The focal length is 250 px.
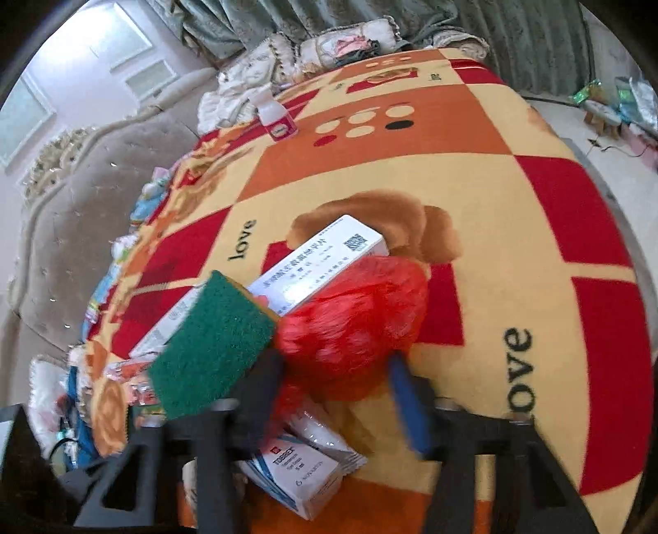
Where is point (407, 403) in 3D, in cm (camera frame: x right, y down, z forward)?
(2.7, 4.0, 8.2)

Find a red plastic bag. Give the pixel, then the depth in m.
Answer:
[353,324], 0.107 m

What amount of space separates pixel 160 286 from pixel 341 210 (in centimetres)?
28.7

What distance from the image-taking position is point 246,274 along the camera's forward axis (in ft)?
0.756

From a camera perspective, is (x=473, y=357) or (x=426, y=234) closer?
(x=473, y=357)

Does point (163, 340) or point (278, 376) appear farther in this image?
point (163, 340)

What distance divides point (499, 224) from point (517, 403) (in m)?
0.117

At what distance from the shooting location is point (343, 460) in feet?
0.350

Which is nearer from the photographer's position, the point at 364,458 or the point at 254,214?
the point at 364,458

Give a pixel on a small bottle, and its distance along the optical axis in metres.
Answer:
[275,115], 0.343 metres

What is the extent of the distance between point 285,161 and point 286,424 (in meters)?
0.325

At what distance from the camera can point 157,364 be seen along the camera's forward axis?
0.143 metres

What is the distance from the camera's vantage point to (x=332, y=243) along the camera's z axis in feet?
0.561

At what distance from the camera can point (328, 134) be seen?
0.313m

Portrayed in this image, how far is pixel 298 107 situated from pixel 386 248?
53.7 cm

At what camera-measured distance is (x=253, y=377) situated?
89mm

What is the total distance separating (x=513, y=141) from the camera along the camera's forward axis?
0.572ft

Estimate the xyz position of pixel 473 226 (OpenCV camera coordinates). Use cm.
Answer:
(9.9, -4.6, 15.4)

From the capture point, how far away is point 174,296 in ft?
0.911
